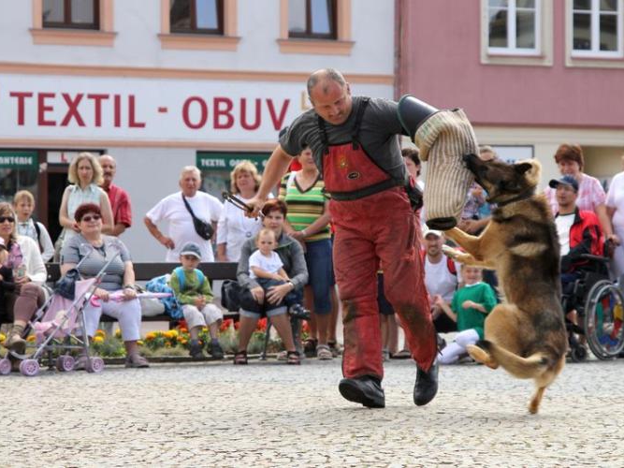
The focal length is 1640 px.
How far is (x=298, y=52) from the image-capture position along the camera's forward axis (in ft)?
94.0

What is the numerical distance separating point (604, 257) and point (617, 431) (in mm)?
6975

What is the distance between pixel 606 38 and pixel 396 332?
659 inches

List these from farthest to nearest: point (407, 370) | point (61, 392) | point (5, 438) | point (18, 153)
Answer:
point (18, 153)
point (407, 370)
point (61, 392)
point (5, 438)

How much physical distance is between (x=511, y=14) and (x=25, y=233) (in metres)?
15.9

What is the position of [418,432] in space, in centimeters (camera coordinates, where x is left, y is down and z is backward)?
(-54, 101, -832)

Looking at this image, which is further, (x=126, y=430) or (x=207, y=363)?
(x=207, y=363)

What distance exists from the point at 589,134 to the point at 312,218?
16.0 metres

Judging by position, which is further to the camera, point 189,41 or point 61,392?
point 189,41

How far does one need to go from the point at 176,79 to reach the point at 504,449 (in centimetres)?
2097

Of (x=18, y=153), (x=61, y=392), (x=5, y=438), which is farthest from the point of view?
(x=18, y=153)

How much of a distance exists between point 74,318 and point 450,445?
7.01 m

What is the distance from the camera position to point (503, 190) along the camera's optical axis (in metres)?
9.82

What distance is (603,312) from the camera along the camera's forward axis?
15148 mm

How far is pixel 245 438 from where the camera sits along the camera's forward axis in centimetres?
823

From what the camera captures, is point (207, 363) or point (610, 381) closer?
point (610, 381)

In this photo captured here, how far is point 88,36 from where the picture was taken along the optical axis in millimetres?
27528

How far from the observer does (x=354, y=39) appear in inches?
1139

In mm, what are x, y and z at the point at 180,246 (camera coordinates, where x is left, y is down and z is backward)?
(1412, 135, -17536)

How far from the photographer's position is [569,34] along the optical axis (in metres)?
30.3

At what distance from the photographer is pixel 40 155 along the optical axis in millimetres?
27624

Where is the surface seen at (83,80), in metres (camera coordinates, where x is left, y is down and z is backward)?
(3.85, -2.60, -27.65)

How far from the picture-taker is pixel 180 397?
11.0 meters
